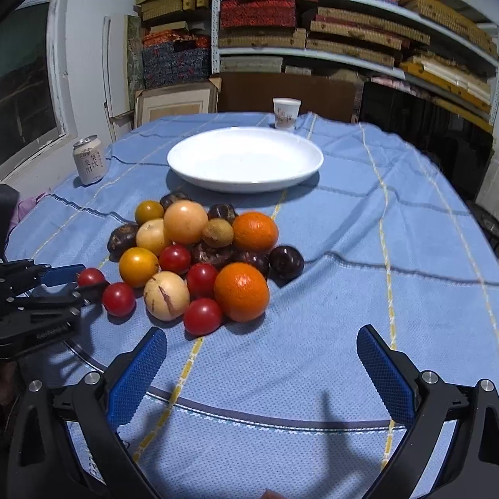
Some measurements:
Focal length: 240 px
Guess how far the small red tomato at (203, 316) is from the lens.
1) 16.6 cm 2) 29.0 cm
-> 1
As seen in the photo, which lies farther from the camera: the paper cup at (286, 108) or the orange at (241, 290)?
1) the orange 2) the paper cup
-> 2
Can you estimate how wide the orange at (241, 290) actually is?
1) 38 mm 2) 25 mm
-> 1
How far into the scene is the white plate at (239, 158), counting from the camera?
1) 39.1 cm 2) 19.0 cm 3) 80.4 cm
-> 1
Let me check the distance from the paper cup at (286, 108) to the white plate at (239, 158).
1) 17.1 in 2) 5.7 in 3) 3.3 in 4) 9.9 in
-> 4
